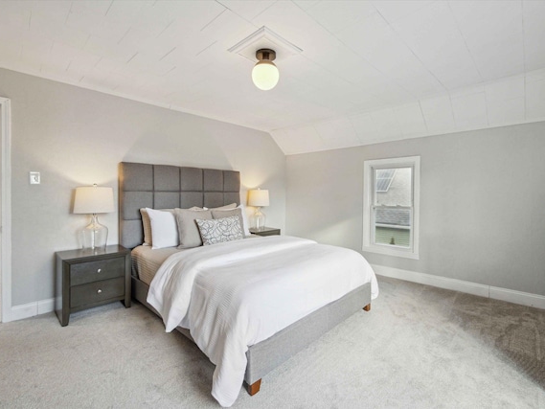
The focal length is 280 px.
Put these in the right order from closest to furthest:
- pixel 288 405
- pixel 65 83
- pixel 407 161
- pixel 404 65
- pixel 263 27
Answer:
pixel 288 405, pixel 263 27, pixel 404 65, pixel 65 83, pixel 407 161

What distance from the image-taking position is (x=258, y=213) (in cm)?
481

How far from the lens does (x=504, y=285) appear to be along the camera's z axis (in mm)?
3235

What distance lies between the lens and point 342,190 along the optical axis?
4673mm

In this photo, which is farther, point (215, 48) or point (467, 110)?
point (467, 110)

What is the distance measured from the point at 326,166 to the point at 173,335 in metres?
3.52

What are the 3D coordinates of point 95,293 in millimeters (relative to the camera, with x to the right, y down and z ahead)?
(-1750, 882, 2793)

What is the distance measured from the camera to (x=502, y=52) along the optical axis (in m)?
2.28

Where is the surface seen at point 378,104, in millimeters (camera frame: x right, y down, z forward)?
(1387, -1296, 3613)

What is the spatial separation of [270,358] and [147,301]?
124 cm

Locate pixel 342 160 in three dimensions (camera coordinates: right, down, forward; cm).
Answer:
(118, -74, 466)

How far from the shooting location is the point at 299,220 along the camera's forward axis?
530 centimetres

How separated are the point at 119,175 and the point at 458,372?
151 inches

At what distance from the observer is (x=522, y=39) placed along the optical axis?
2094 millimetres

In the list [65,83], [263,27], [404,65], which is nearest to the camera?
[263,27]

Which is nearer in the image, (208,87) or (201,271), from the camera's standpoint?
(201,271)

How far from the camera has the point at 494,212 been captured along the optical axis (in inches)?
129

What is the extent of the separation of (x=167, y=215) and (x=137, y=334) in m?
1.33

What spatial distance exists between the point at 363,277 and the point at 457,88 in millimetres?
2312

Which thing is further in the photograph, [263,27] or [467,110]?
[467,110]

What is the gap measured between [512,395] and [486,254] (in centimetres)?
201

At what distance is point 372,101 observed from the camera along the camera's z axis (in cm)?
348

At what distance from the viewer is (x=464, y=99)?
3.16 m
